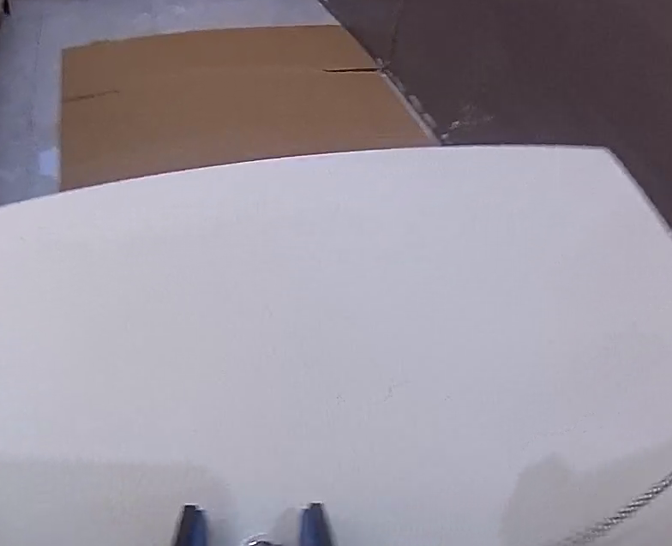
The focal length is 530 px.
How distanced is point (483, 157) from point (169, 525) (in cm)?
19.9

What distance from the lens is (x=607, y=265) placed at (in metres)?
0.210

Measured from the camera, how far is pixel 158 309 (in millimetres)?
153

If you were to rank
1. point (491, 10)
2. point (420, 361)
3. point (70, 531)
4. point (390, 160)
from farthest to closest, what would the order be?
1. point (491, 10)
2. point (390, 160)
3. point (420, 361)
4. point (70, 531)

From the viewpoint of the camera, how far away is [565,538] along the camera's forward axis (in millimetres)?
134

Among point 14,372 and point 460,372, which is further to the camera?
point 460,372

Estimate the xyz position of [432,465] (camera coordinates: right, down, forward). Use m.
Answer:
(0.028, 0.053, 0.141)

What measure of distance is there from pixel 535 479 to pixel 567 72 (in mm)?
711

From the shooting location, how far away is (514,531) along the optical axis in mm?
133

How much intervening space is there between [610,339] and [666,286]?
0.059 metres

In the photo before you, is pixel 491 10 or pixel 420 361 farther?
pixel 491 10

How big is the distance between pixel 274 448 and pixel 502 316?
0.093 meters

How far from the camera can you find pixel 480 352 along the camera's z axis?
168 millimetres

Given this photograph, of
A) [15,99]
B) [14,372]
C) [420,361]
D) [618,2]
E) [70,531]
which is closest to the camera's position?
[70,531]

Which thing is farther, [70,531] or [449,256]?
[449,256]

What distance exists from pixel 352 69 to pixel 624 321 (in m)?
1.061

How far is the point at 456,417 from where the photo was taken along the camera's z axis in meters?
0.151

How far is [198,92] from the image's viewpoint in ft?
3.245

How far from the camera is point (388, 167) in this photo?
215 mm

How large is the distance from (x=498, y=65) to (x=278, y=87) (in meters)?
0.447

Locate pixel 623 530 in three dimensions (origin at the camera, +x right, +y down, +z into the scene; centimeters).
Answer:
(9.8, 7.6, 13.9)

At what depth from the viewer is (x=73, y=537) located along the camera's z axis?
0.107m

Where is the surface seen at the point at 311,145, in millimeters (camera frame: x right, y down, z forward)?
(-39, -232, 937)
